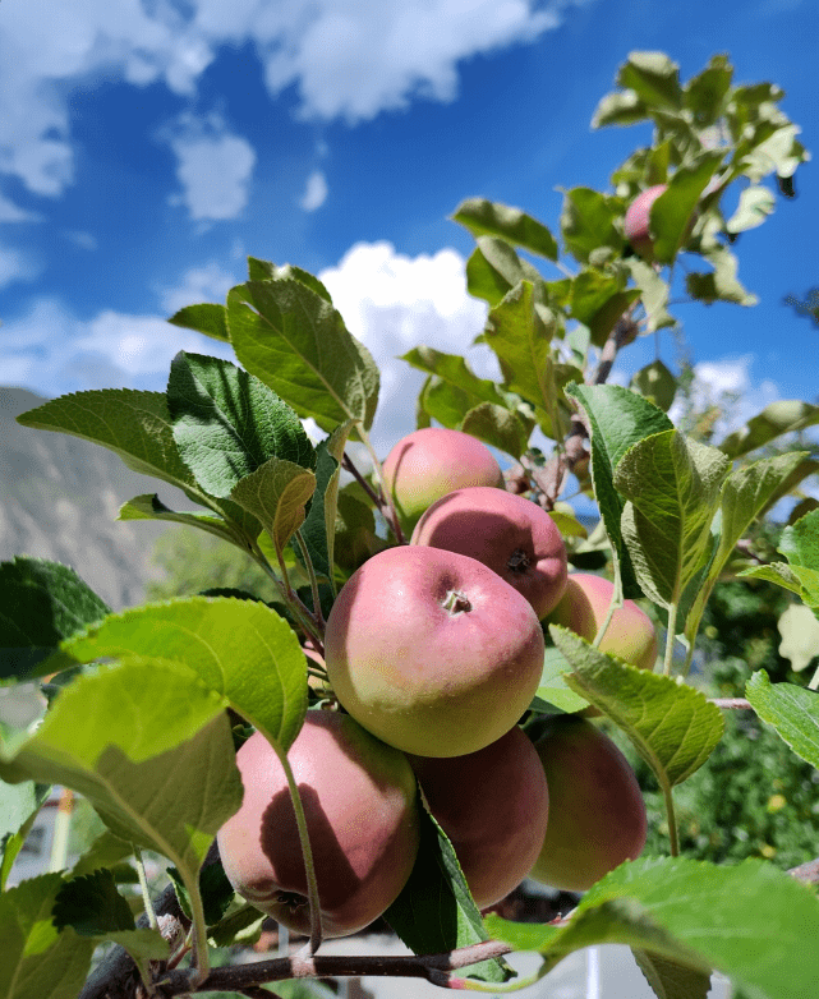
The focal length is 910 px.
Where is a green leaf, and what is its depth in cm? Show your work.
Pixel: (214, 655)
Opposite edges: (91, 627), (306, 686)
Size in the image = sqrt((306 - 91)**2 + (686 - 627)**2) = 223 px
Real size ~ 5.9 cm
Depth = focal length * real size / size in the image = 910 * 5.9 / 223 = 24.1 cm
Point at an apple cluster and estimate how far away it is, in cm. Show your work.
Pixel: (445, 712)
Opposite edges: (353, 930), (525, 501)
Size in the image = sqrt((525 - 353)**2 + (930 - 501)**2) = 462 px
Real size ~ 15.6 cm
Depth = focal length * real size / size in the image = 910 * 15.6 / 462 = 30.7 cm
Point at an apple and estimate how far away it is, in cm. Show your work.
Pixel: (335, 823)
Opposite edges: (291, 928), (355, 723)
Size in the image = sqrt((355 - 291)**2 + (928 - 723)**2) = 215 px
Real size ~ 6.9 cm
Depth = focal length * real size / size in the image = 910 * 6.9 / 215 = 29.2 cm
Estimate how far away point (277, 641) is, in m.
0.25
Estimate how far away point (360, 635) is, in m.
0.29
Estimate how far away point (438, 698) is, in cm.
28.1
